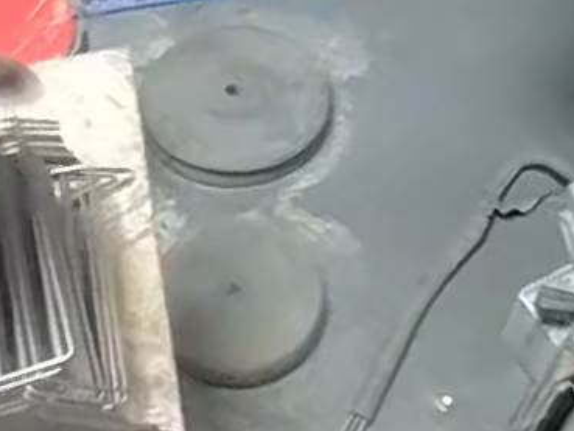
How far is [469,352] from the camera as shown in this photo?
114.5cm

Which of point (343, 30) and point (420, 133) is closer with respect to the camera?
point (420, 133)

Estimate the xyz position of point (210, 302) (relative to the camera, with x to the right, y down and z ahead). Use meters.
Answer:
(-0.097, 0.110, 1.113)

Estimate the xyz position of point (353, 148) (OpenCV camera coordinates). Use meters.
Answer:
(0.100, -0.101, 1.333)

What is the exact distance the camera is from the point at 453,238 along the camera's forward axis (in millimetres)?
1202

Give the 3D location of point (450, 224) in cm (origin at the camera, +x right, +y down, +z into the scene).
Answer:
(21.9, 1.2, 121.1)

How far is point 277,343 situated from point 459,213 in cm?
32.0

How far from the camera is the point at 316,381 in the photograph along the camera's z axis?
111.5 centimetres

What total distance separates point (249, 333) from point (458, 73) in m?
0.557

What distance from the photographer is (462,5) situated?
142.5 centimetres

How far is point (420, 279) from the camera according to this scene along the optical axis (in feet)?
3.875

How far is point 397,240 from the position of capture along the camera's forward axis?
4.019ft

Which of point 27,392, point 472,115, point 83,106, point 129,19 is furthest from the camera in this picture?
point 129,19

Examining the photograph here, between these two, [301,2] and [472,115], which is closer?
[472,115]

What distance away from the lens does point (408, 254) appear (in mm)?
1208

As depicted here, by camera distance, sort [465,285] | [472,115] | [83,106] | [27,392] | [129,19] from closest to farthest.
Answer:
[27,392] → [83,106] → [465,285] → [472,115] → [129,19]

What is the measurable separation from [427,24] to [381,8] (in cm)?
8.8

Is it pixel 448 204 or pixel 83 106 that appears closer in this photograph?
pixel 83 106

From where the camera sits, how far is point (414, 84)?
4.530 ft

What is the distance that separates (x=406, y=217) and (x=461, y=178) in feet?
0.307

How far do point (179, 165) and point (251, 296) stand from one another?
250 millimetres

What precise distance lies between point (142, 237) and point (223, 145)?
633 mm

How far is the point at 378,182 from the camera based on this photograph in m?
1.288
